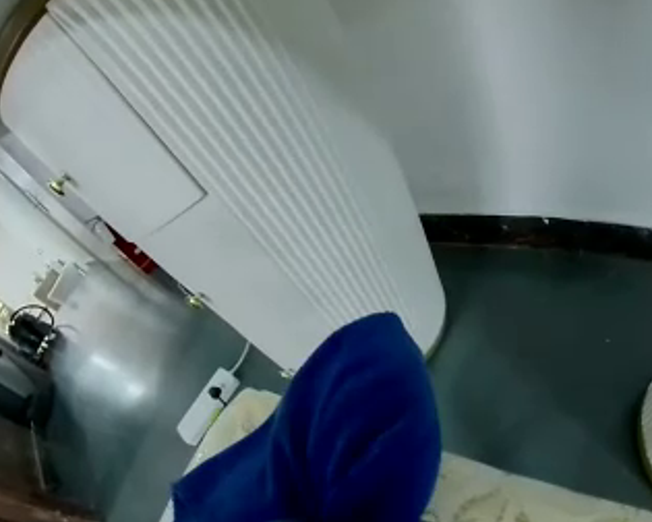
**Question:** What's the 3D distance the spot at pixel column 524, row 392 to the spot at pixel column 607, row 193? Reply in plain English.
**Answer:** Straight-line distance, the spot at pixel column 524, row 392 to the spot at pixel column 607, row 193: 42.0 cm.

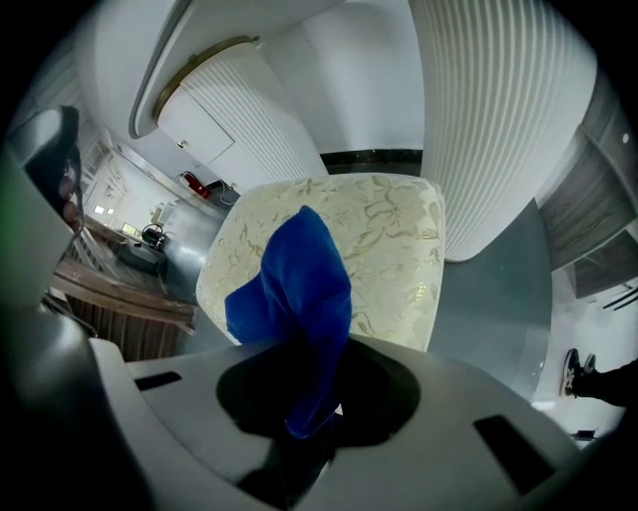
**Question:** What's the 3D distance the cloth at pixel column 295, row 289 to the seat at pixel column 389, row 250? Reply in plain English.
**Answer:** Straight-line distance, the cloth at pixel column 295, row 289 to the seat at pixel column 389, row 250: 8.1 cm.

